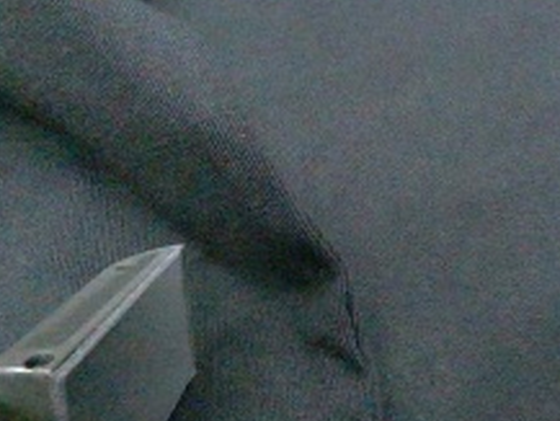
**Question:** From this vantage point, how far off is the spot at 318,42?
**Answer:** About 15.7 centimeters.

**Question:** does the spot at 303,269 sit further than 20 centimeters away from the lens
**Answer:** No.

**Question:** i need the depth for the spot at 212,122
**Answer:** About 9.7 centimeters.

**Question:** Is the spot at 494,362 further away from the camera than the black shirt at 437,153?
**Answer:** No.

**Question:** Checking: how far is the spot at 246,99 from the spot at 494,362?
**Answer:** About 8.9 centimeters.

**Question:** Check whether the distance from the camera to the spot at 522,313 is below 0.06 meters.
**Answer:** No.

